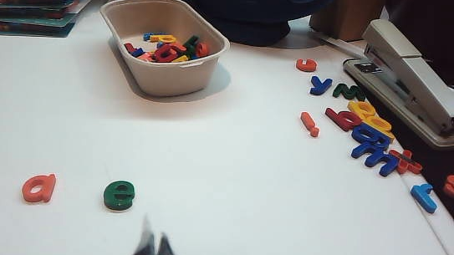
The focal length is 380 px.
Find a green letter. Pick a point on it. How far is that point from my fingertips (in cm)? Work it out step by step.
Where the fingertips would meet: at (155, 245), depth: about 9.6 cm
Green letter: at (120, 195), depth: about 27.8 cm
Forward = object depth - fingertip depth = 27.8 - 9.6 = 18.2 cm
Right of the fingertips: about -4.2 cm
Down from the fingertips: about 3.4 cm
Distance = sqrt(forward^2 + right^2 + down^2) = sqrt(18.2^2 + (-4.2)^2 + 3.4^2) = 19.0 cm
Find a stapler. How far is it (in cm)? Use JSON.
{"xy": [409, 77], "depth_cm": 37.2}
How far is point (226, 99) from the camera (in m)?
0.400
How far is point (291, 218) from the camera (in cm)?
27.4
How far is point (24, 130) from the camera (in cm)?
34.2
